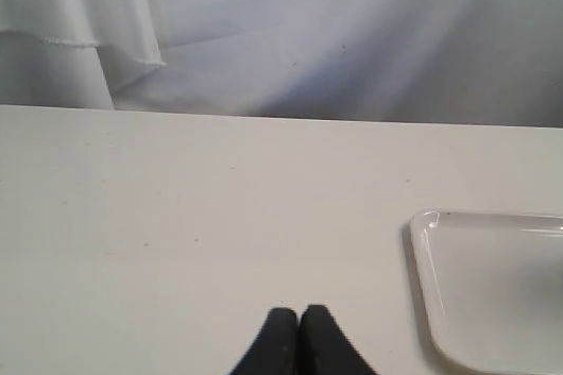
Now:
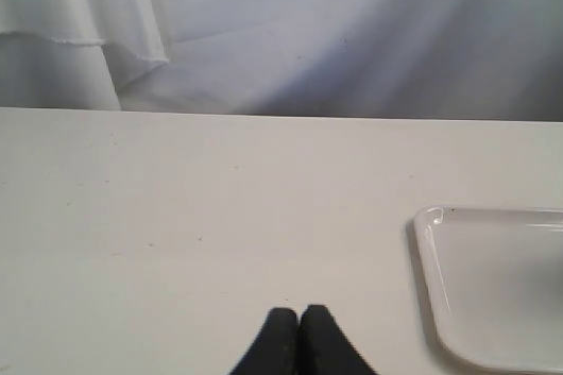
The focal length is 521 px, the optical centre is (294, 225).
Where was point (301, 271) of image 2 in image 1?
[296, 273]
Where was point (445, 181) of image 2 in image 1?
[440, 186]
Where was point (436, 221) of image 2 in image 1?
[431, 225]
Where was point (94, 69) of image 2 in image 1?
[89, 70]
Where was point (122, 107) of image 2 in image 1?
[117, 109]
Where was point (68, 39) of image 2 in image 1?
[61, 40]
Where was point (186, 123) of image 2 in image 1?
[182, 125]
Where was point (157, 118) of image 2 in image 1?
[153, 120]
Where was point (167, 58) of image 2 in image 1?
[163, 62]
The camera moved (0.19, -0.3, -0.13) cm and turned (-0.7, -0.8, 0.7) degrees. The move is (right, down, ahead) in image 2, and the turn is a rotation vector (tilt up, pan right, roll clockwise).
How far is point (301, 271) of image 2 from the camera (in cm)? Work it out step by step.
Match in image 1: (296, 273)
Lens distortion: small
With the camera's turn undone = (296, 273) rotated by (0.7, 0.8, -0.7) degrees = (304, 267)
Shift in y = 267 - 271 = -4 px, too small to triangulate
Estimated depth ~ 41.9 cm
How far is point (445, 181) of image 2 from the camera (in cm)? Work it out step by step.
Match in image 1: (440, 186)
Lens distortion: small
With the camera's turn undone = (440, 186) rotated by (0.7, 0.8, -0.7) degrees = (447, 178)
Shift in y = 178 - 181 = -3 px, too small to triangulate
Estimated depth ~ 53.5 cm
